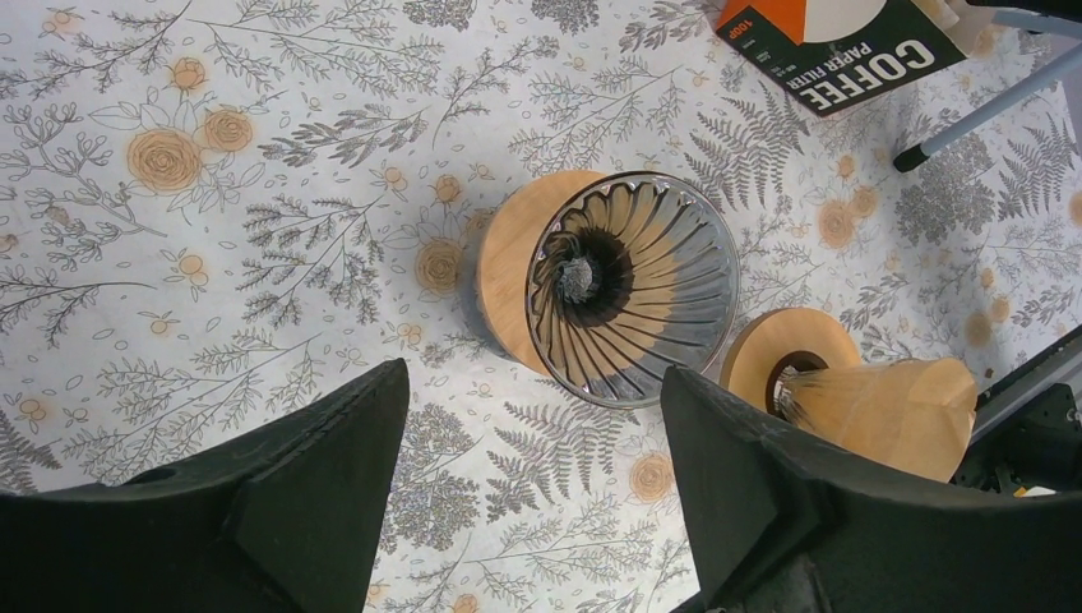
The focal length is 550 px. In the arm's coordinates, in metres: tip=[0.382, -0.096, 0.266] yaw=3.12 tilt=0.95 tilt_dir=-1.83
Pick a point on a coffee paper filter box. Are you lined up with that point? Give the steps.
Coffee paper filter box: at (840, 50)
Where the gripper would land if lowered vertically: (425, 351)
Error right in the image ≈ 0.302 m
Error up in the image ≈ 0.232 m
Image right, in the arm's axes = (cos(yaw), sin(yaw)) = (cos(3.12), sin(3.12)) = (-1.000, 0.022)
Image up, in the arm's axes = (-sin(yaw), cos(yaw)) = (-0.022, -1.000)
Move = error right * image right + error up * image up = 0.302 * (-1.000, 0.022) + 0.232 * (-0.022, -1.000) = (-0.307, -0.225) m
Goal = tip + move = (0.382, -0.096) + (-0.307, -0.225) = (0.075, -0.321) m
Length of the move = sqrt((-0.307)^2 + (-0.225)^2) = 0.381 m
Lined up (within 0.02 m)? 0.381 >= 0.02, so no
